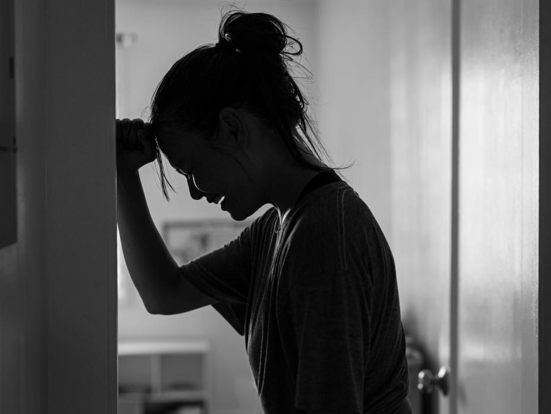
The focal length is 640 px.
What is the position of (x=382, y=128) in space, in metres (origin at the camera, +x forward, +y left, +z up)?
(2.18, -0.37, 0.27)

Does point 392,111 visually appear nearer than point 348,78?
Yes

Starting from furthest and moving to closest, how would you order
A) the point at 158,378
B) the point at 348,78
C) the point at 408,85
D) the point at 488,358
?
the point at 158,378 > the point at 348,78 > the point at 408,85 > the point at 488,358

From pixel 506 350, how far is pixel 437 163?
0.65 meters

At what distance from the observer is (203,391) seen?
11.6 feet

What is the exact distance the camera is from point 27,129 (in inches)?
23.0

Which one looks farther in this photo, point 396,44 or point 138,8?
point 138,8

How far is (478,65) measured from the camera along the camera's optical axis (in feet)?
3.86

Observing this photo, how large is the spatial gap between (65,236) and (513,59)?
2.35 ft

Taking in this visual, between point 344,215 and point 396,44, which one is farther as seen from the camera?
point 396,44

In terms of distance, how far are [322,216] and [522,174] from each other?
0.41 m

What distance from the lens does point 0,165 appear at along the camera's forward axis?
0.48 metres

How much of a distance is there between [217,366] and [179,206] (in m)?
0.96

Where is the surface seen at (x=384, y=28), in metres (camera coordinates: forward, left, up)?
(2.15, -0.37, 0.60)

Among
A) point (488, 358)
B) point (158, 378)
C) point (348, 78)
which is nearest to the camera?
point (488, 358)

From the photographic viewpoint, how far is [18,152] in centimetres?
55

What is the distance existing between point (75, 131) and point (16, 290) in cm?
19

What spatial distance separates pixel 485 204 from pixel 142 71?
2861 millimetres

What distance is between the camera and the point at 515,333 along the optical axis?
1.01 metres

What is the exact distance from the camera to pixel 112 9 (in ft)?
2.19

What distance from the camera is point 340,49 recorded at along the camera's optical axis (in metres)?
2.93

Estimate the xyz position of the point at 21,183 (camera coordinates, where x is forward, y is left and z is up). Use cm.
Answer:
(57, 23, 2)

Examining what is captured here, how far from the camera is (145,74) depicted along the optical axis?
3663mm
